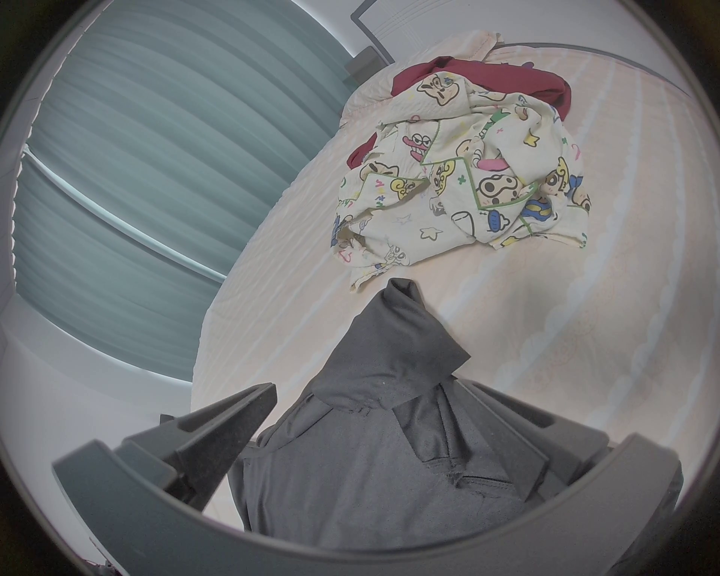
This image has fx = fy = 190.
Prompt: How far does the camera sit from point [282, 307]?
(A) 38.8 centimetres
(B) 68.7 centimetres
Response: (A) 38.8 centimetres

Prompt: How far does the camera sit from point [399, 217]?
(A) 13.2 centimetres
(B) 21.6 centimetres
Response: (B) 21.6 centimetres

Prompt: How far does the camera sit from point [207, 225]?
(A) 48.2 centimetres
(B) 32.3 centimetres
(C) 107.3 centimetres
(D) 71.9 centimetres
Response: (C) 107.3 centimetres

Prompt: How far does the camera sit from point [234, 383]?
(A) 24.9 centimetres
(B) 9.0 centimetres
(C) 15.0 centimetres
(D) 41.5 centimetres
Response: (D) 41.5 centimetres

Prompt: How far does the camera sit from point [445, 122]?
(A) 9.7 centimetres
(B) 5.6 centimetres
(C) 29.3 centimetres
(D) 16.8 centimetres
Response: (D) 16.8 centimetres

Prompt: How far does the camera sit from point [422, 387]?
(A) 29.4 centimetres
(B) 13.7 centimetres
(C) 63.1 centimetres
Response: (B) 13.7 centimetres

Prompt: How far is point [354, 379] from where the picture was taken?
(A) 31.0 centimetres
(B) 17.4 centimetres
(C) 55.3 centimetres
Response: (B) 17.4 centimetres

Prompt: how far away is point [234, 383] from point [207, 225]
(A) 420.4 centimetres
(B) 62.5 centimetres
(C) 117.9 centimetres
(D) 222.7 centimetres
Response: (C) 117.9 centimetres

